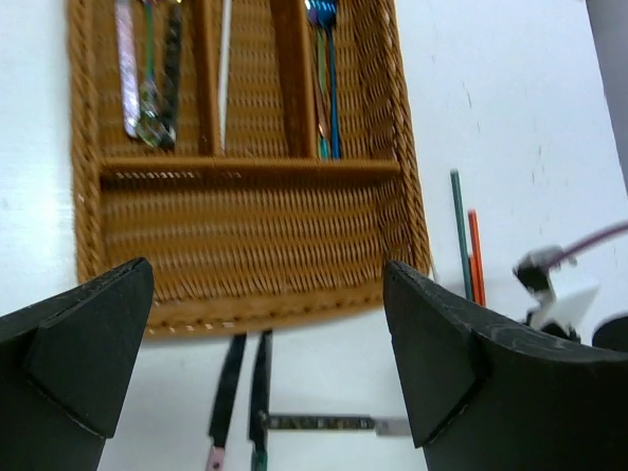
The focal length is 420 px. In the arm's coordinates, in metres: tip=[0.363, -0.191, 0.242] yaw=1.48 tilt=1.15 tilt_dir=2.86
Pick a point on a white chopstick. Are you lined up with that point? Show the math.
White chopstick: pixel (227, 49)
Going straight down, the gripper lands at: (175, 294)
Error right in the picture: about 0.032 m
Error up in the picture: about 0.231 m
Picture right, in the arm's axes = (cos(yaw), sin(yaw)) = (cos(1.48), sin(1.48)) = (0.091, 0.996)
Picture up, in the arm's axes = (-sin(yaw), cos(yaw)) = (-0.996, 0.091)
Move = error right * picture right + error up * picture up = 0.032 * (0.091, 0.996) + 0.231 * (-0.996, 0.091) = (-0.227, 0.053) m
Target = tip + move = (0.363, -0.191) + (-0.227, 0.053) = (0.136, -0.138) m
Distance to move = sqrt((-0.227)^2 + 0.053^2) = 0.233 m
Lined up (within 0.02 m)? 0.233 >= 0.02, so no
